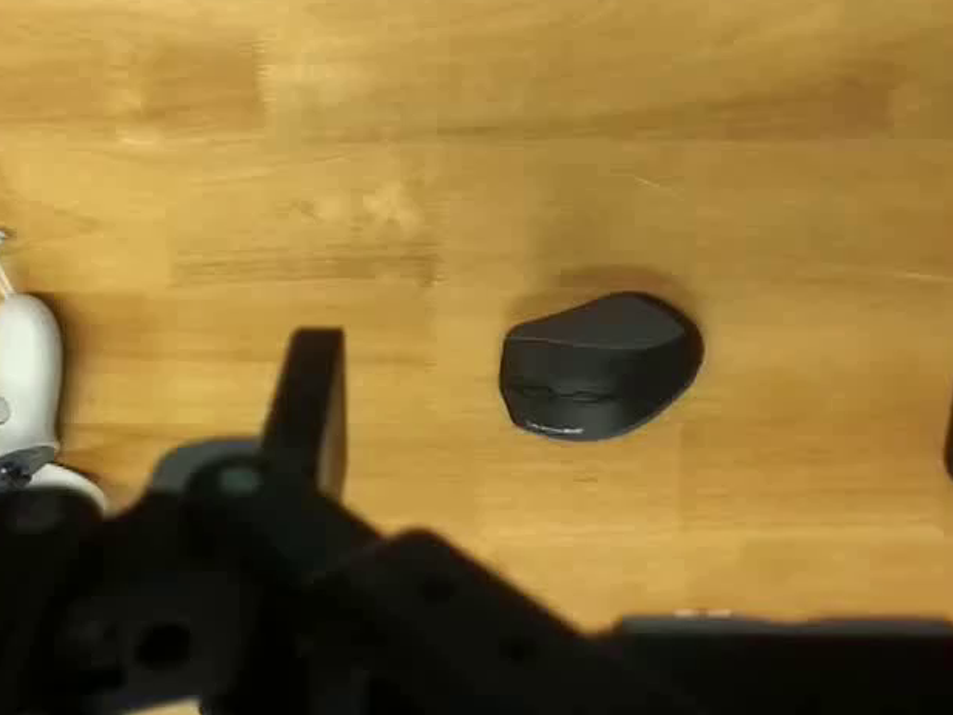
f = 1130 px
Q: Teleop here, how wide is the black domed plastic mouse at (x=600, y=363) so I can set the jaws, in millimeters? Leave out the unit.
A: 66
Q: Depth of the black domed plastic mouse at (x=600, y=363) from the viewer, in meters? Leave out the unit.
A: 0.55
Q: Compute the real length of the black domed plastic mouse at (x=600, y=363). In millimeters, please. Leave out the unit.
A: 104
